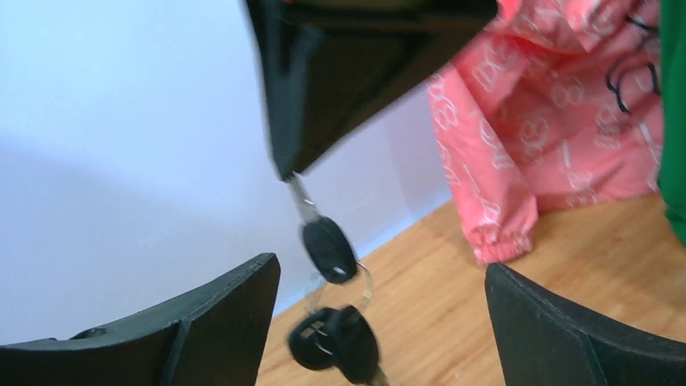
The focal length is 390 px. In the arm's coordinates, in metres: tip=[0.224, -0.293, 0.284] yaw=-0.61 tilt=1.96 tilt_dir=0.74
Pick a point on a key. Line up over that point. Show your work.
Key: pixel (351, 336)
Spot straight below the gripper: (383, 265)
Error right in the picture ≈ -0.019 m
Error up in the picture ≈ -0.017 m
Picture right, in the arm's axes = (cos(yaw), sin(yaw)) = (cos(-0.61), sin(-0.61)) = (0.820, -0.573)
Picture up, in the arm's axes = (-sin(yaw), cos(yaw)) = (0.573, 0.820)
Move = error right × picture right + error up × picture up = -0.019 × (0.820, -0.573) + (-0.017) × (0.573, 0.820) = (-0.025, -0.003) m
Goal = tip + move = (0.224, -0.293) + (-0.025, -0.003) = (0.199, -0.296) m
Distance to move = √((-0.025)² + (-0.003)²) = 0.025 m
Already lined up (within 0.02 m)? 0.025 ≥ 0.02, so no
